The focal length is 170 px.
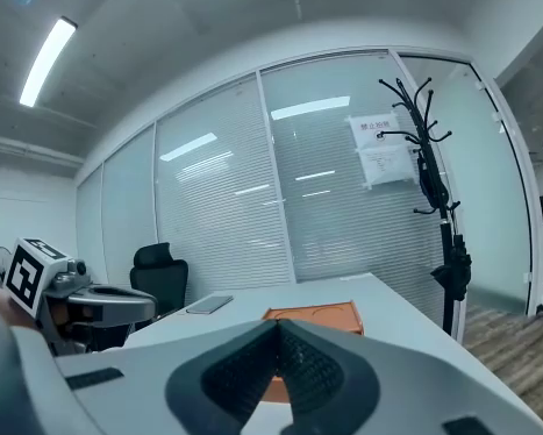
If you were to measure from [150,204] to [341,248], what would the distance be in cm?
158.7

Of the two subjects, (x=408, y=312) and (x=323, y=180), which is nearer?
(x=408, y=312)

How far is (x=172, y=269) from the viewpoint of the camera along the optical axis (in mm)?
1130

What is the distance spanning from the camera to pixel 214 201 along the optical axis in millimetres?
1229

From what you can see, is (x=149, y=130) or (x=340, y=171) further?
(x=149, y=130)

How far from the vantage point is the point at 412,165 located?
35.11 inches

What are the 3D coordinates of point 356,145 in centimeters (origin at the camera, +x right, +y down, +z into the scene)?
(52.8, -45.5, 100.4)

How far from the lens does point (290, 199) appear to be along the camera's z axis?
1.096 meters

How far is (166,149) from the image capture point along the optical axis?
1.419 m

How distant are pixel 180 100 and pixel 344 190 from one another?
5.515ft

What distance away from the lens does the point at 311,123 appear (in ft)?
3.613

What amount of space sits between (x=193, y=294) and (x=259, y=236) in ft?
2.344

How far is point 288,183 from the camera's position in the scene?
110.8 cm

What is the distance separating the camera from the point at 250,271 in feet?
3.655

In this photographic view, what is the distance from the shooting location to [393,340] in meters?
0.304

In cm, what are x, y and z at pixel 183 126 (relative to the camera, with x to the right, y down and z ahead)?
(-78.6, -82.1, 139.9)

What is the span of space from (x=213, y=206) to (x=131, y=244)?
3.375ft

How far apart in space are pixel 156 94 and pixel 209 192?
1.496m

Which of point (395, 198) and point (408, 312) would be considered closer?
point (408, 312)

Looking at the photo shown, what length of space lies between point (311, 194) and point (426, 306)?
1.041m

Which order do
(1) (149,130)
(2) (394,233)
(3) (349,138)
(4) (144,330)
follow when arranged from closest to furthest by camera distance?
(4) (144,330) < (2) (394,233) < (3) (349,138) < (1) (149,130)

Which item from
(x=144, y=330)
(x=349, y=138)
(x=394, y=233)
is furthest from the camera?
(x=349, y=138)

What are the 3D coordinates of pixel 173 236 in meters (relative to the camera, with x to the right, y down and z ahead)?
(-0.786, 0.146, 1.308)
